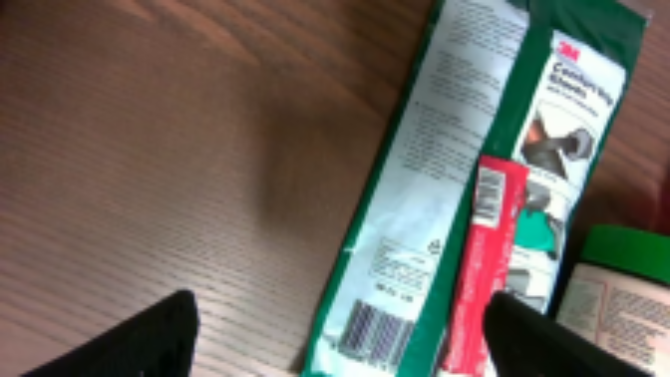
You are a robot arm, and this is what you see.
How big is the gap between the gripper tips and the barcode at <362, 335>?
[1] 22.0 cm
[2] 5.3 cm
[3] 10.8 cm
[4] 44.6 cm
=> [3] 10.8 cm
